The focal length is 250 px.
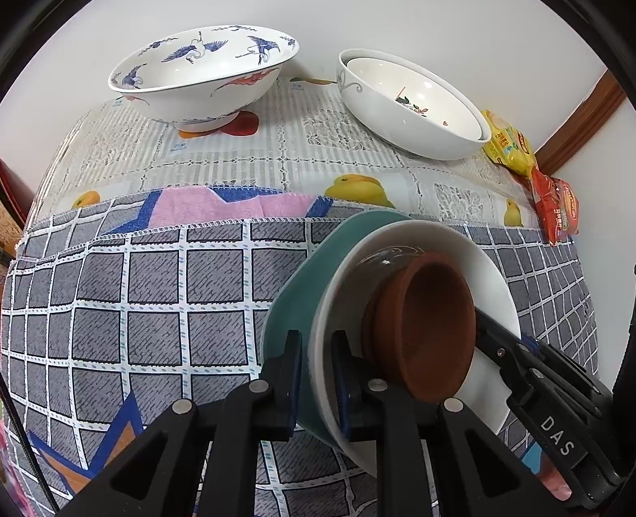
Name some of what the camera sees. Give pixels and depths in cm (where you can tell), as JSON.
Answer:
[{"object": "teal plate", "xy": [294, 293]}, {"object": "blue-and-white crane bowl", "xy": [205, 79]}, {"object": "brown clay saucer", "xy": [432, 326], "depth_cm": 11.7}, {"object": "white bowl", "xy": [492, 293], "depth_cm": 11.8}]

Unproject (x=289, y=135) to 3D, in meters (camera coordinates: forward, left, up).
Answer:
(0.222, 0.027, 0.120)

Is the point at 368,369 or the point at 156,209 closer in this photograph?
the point at 368,369

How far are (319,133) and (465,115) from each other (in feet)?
0.676

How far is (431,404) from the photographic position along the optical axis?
2.55 inches

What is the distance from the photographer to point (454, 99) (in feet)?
0.847

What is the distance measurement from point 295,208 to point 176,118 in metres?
0.126

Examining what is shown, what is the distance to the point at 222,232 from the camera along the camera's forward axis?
154mm

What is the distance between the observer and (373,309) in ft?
0.310

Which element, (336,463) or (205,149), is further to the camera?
(205,149)

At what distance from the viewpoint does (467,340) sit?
109mm

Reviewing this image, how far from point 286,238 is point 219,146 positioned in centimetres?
11.9

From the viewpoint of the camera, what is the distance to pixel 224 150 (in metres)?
0.199

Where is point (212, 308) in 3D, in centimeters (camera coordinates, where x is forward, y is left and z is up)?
(14.1, 6.5, -3.0)

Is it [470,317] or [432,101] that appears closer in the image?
[470,317]

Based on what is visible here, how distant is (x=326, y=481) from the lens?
0.332 feet

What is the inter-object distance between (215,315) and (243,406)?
0.090m

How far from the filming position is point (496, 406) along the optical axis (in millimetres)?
91
